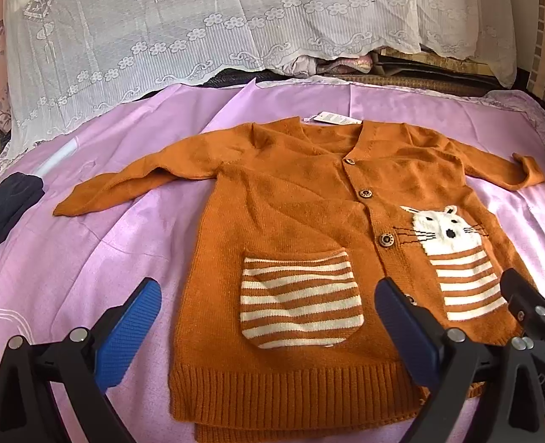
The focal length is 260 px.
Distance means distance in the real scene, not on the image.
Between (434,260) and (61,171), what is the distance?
591mm

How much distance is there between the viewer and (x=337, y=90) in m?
0.49

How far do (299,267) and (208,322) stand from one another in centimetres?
7.4

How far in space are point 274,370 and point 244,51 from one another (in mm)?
726

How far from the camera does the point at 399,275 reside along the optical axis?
0.17 metres

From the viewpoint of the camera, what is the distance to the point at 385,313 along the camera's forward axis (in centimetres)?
9.6

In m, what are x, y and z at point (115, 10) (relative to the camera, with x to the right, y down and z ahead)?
(-0.454, -0.601, 0.454)

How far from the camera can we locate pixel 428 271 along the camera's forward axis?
0.17 m

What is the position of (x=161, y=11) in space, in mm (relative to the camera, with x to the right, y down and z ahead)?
(-306, -574, 491)

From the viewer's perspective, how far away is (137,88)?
621 millimetres

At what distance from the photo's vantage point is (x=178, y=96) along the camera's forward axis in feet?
1.89

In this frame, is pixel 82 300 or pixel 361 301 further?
pixel 82 300

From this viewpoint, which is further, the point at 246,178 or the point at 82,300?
the point at 246,178

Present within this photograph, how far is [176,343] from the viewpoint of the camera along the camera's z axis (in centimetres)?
14.7

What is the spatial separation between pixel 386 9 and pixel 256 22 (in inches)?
13.74

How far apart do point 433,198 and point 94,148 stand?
1.957 feet

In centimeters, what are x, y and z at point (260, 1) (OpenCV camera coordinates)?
(-2.9, -57.2, 49.7)

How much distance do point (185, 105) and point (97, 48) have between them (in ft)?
1.34

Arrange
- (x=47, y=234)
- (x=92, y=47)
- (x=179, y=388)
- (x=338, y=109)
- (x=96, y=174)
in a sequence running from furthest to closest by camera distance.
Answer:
1. (x=92, y=47)
2. (x=338, y=109)
3. (x=96, y=174)
4. (x=47, y=234)
5. (x=179, y=388)

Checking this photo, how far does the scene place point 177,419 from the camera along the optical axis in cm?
11.2

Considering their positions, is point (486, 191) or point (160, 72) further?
point (160, 72)

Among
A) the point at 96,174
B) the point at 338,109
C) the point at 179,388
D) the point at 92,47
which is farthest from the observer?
the point at 92,47

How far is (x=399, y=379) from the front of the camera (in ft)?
0.38
